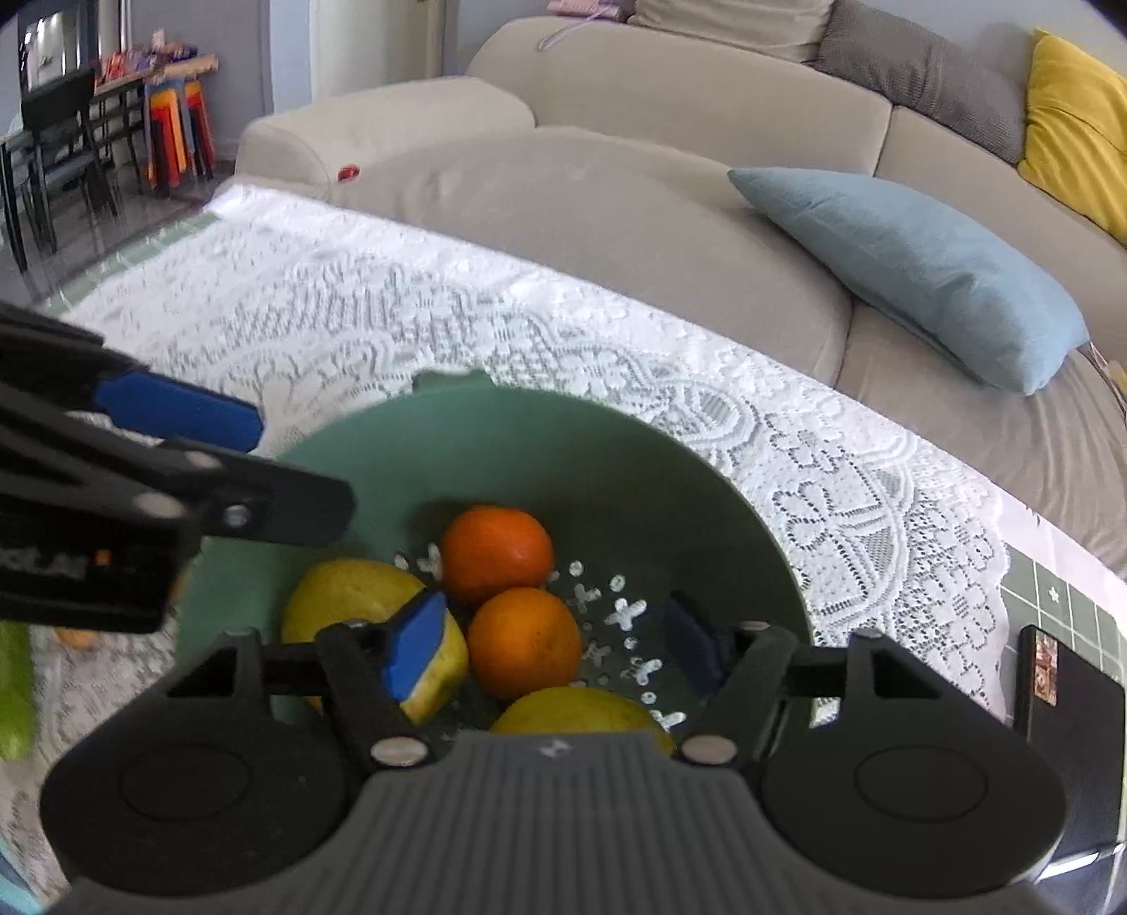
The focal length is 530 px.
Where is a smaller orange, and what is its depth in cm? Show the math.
Pixel: (526, 643)
Endpoints: (469, 655), (578, 626)
Apparent size = sqrt((578 - 469)**2 + (655 - 626)**2) = 113 px
Actual size ~ 4.2 cm
Distance = focal length * actual size / apparent size = 530 * 4.2 / 113 = 19.7 cm
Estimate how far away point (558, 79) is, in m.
0.963
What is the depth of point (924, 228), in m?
0.427
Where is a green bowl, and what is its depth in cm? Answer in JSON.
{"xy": [639, 519], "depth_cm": 21.2}
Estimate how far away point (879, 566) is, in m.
0.266
